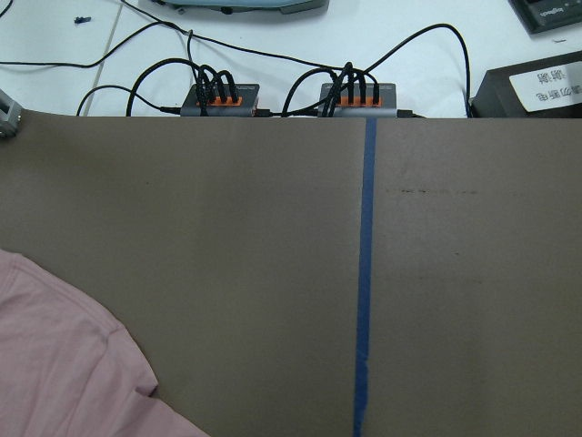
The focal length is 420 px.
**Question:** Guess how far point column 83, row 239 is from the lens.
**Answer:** 15.7 inches

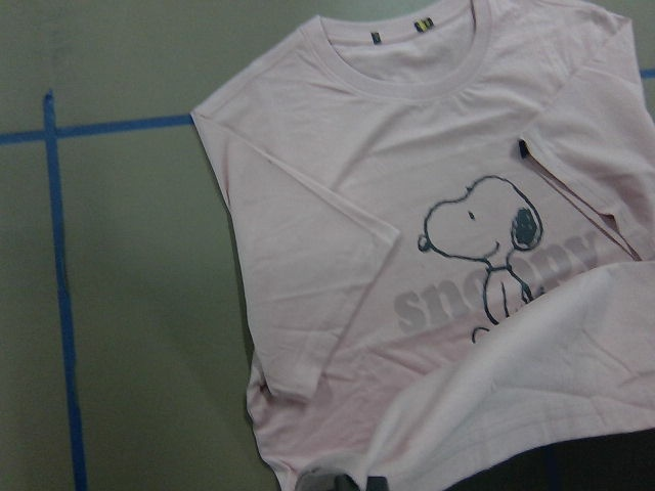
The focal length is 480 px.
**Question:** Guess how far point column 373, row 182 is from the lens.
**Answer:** 17.7 inches

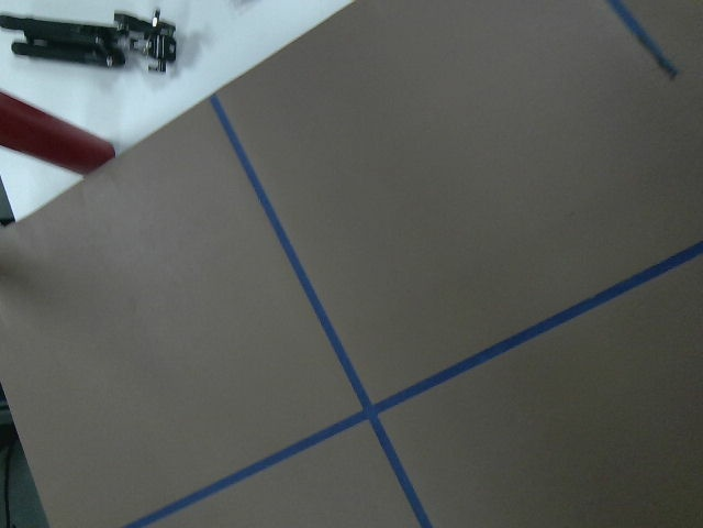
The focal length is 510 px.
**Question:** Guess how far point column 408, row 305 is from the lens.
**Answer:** 19.8 inches

